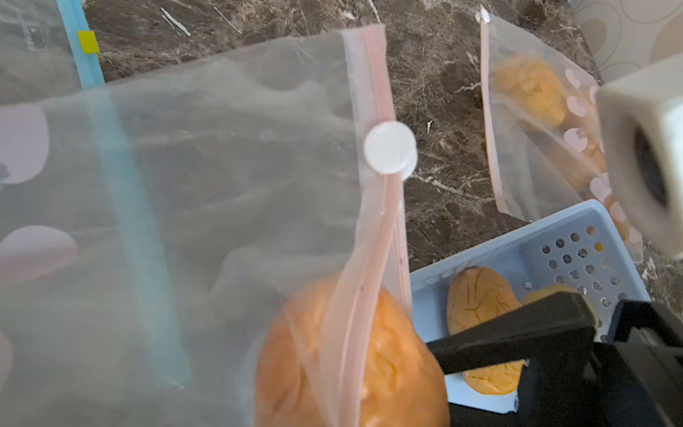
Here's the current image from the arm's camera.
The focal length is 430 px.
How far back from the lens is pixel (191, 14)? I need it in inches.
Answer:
13.4 in from the camera.
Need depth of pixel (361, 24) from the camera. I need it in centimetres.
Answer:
I'd estimate 43.6 cm.
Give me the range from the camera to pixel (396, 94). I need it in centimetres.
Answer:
Somewhere near 42.3 cm.
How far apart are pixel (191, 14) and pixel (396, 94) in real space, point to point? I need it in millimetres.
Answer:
It comes to 191 mm.
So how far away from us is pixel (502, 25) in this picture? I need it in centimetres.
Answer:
It's 49.6 cm away.
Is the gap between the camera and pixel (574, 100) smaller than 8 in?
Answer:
no
